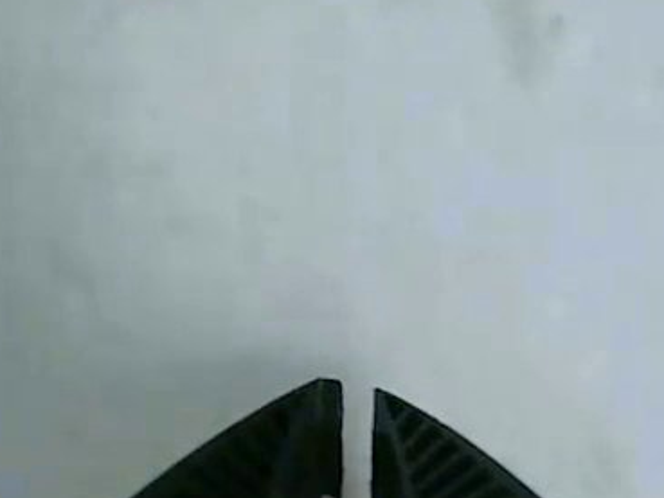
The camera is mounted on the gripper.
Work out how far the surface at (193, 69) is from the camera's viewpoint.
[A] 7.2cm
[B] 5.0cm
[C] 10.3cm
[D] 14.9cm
D
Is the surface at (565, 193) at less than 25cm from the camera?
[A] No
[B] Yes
B
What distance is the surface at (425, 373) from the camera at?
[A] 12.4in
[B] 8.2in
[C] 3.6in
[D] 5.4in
D
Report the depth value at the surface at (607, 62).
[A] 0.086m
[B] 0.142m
B
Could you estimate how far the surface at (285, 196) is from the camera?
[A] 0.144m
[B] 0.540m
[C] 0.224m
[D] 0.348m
A
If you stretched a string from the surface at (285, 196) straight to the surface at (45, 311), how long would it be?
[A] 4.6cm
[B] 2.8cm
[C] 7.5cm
A
